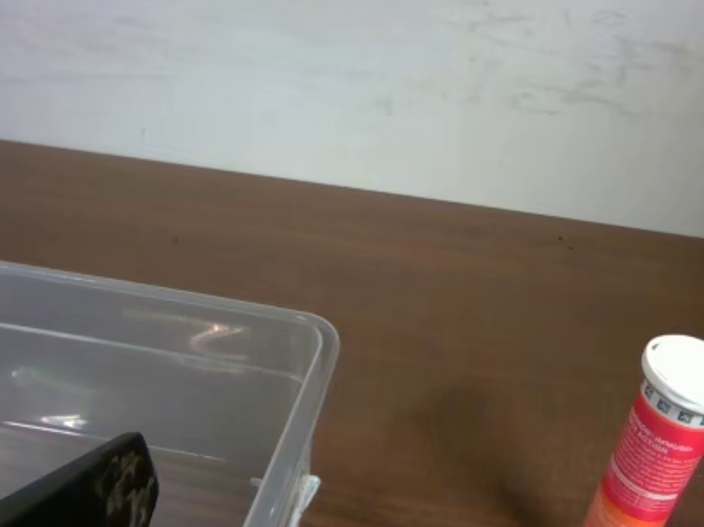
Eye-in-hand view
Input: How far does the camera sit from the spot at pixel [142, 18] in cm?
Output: 58.5 cm.
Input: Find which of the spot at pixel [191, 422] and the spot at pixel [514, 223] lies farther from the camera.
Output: The spot at pixel [514, 223].
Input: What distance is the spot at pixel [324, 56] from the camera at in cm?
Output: 56.9 cm.
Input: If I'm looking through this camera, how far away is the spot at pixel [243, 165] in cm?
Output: 64.6 cm.
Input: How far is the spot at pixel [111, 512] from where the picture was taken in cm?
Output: 7.9 cm.
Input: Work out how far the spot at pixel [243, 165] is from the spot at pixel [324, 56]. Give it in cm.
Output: 15.5 cm.
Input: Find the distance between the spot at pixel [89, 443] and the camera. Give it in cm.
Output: 31.3 cm.
